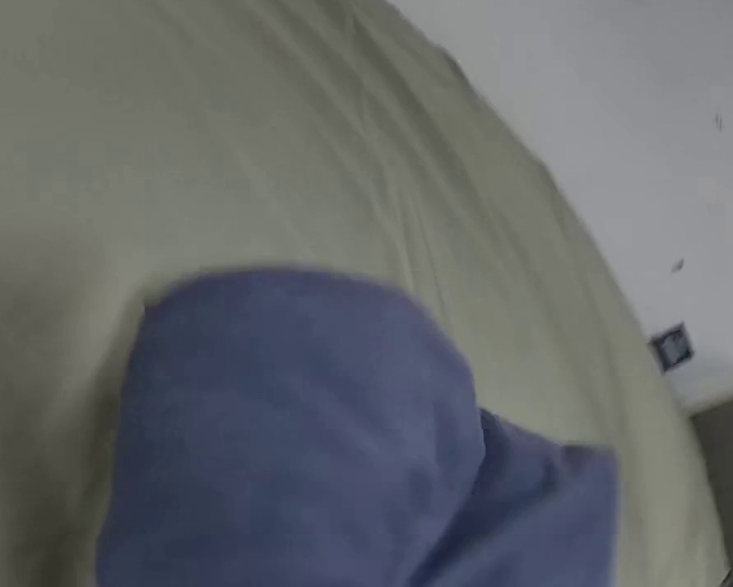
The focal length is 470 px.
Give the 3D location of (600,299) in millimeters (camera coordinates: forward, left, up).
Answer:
(682, -359, 10)

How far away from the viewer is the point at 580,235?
2.762 feet

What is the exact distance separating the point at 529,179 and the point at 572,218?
0.234m

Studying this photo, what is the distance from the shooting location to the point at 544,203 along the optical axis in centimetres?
66.1

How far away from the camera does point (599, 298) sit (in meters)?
0.672

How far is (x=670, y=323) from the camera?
1.345m

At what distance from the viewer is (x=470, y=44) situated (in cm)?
95.3

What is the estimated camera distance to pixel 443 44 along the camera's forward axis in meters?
0.956

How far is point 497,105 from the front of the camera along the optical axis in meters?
1.029

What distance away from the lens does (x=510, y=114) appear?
103.7 cm

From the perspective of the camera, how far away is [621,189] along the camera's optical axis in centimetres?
111.1

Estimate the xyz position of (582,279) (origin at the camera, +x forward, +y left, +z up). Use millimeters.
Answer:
(613, -294, 33)

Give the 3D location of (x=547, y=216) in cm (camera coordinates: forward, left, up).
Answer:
(62.1, -24.5, 11.3)
